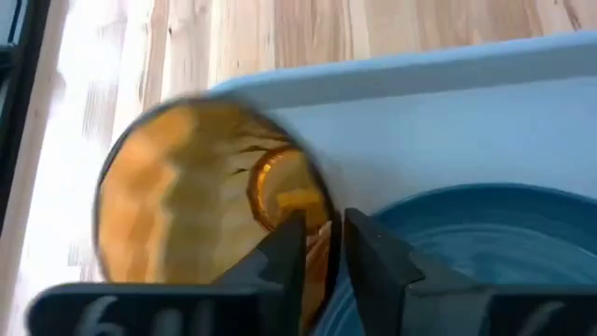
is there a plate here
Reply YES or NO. YES
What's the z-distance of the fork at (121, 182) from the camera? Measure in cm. I don't see the fork anywhere in the frame.
